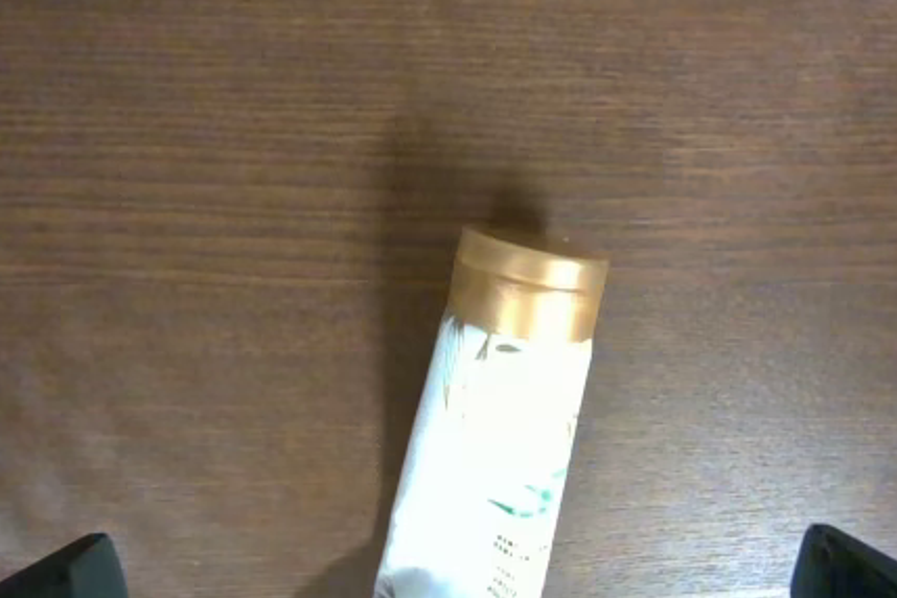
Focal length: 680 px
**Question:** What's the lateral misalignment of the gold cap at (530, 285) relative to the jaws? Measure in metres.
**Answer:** From here, 0.020 metres to the right.

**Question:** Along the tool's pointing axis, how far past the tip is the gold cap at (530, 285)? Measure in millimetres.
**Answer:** 110 millimetres along the approach axis.

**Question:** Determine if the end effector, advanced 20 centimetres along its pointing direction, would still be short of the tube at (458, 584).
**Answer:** no

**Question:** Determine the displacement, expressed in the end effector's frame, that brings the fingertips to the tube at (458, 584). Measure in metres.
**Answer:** It's 0.001 metres to the left, 0.112 metres down and 0.102 metres forward.

